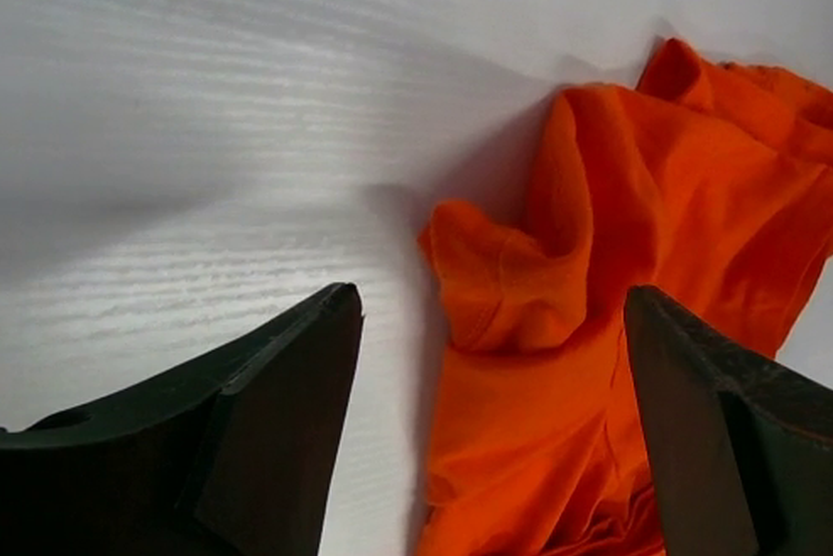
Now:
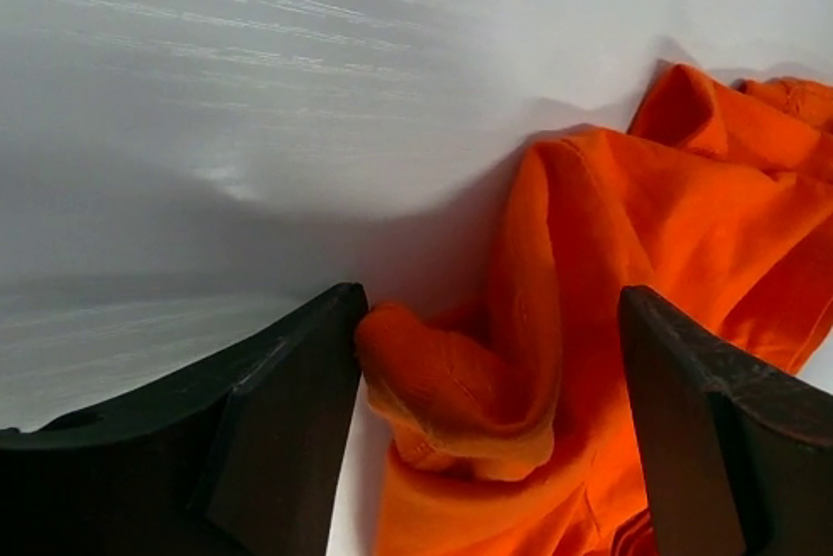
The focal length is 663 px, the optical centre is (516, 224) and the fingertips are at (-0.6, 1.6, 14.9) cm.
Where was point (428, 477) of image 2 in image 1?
[481, 356]
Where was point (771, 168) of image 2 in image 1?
[754, 138]
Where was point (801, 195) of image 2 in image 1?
[782, 168]
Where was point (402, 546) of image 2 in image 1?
[455, 436]
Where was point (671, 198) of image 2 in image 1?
[677, 152]
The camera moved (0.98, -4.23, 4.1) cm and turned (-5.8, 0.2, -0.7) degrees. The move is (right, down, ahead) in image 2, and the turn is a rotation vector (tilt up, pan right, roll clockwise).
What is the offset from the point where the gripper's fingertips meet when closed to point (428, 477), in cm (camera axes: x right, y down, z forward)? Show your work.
Match in image 1: (481, 356)
Lens distortion: small
Corrected for the turn = (481, 356) rotated by (5.8, -0.2, 0.7) degrees = (478, 287)
Parallax in y = 287 − 477 = -190 px
Pixels from centre = 287 − 224 = 63 px
Depth = (focal length × move down − pixels from centre × move ahead) / parallax = (663 × (-4.23) − 63 × 4.1) / (-190) = (-2804.49 − 258.3) / (-190) = -3062.79 / (-190) = 16.1 cm
Right of the camera = (x − centre x) × depth / focal length = (428 − 516) × 16.1 / 663 = -2.1 cm
Down from the camera = (y − centre y) × depth / focal length = (477 − 224) × 16.1 / 663 = 6.1 cm
From the fingertips = (right, down, depth) − fingertips = (-2.1, 6.1, 16.1) − (-0.6, 1.6, 14.9) = (-1.5, 4.5, 1.2) cm
Between the fingers? no
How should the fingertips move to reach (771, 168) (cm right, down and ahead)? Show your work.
Match in image 1: (754, 138)
Lens distortion: small
Corrected for the turn = (754, 138) rotated by (5.8, -0.2, 0.7) degrees = (757, 72)
Parallax in y = 72 − 168 = -96 px
Pixels from centre = 72 − 224 = -152 px
Depth = (focal length × move down − pixels from centre × move ahead) / parallax = (663 × (-4.23) − (-152) × 4.1) / (-96) = (-2804.49 − (-623.2)) / (-96) = -2181.29 / (-96) = 22.7 cm
Right of the camera = (x − centre x) × depth / focal length = (771 − 516) × 22.7 / 663 = 8.7 cm
Down from the camera = (y − centre y) × depth / focal length = (168 − 224) × 22.7 / 663 = -1.9 cm
From the fingertips = (right, down, depth) − fingertips = (8.7, -1.9, 22.7) − (-0.6, 1.6, 14.9) = (9.3, -3.5, 7.8) cm
Between the fingers? no
